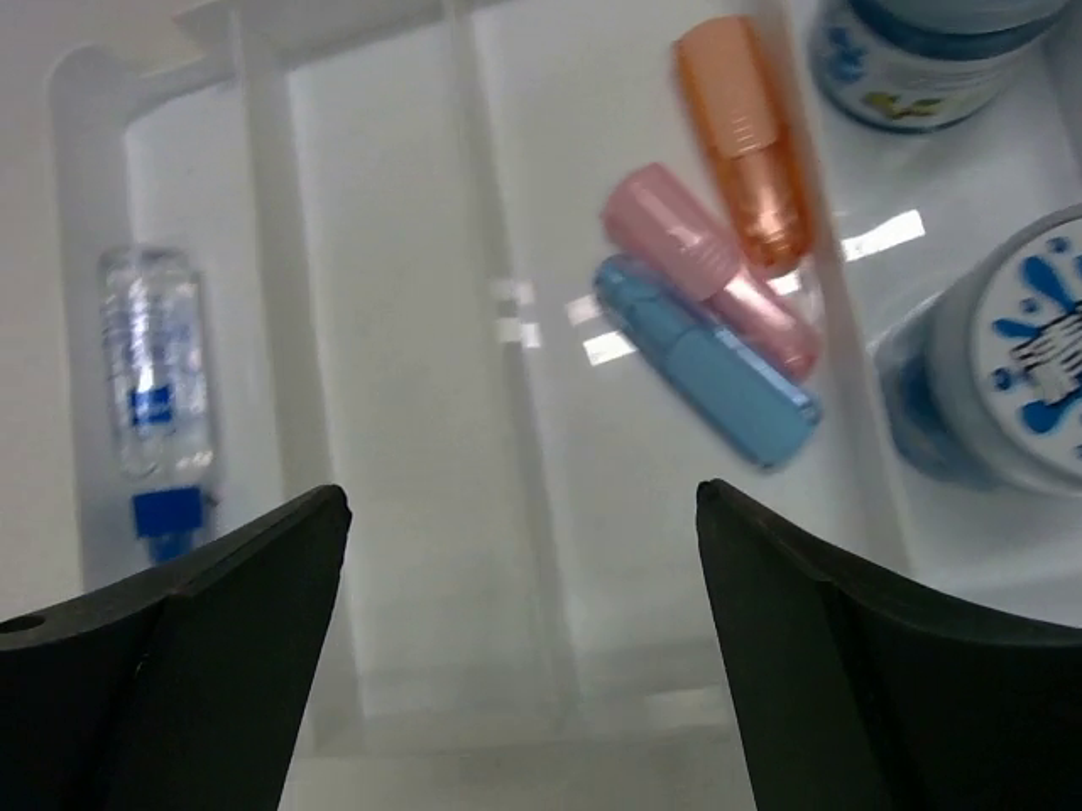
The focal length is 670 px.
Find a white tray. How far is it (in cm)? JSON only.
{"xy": [384, 173], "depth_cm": 25.5}
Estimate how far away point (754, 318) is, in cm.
21.1
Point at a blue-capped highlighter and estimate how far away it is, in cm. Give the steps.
Pixel: (749, 404)
Opposite edges: (595, 280), (801, 445)
Apparent size = sqrt((801 - 595)^2 + (445 - 280)^2) = 264 px
Real size: about 8.6 cm
Depth = focal length * real size / apparent size = 670 * 8.6 / 264 = 21.8 cm
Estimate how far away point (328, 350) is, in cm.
25.3
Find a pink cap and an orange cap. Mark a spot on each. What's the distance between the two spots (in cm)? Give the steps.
Pink cap: pixel (655, 220), depth: about 21.8 cm
Orange cap: pixel (719, 54), depth: about 21.8 cm
Gap across the image: about 5.9 cm
Depth gap = 21.8 - 21.8 = 0.0 cm
Total distance = sqrt(gap across the image^2 + depth gap^2) = sqrt(5.9^2 + 0.0^2) = 5.9 cm
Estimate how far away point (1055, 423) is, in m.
0.138
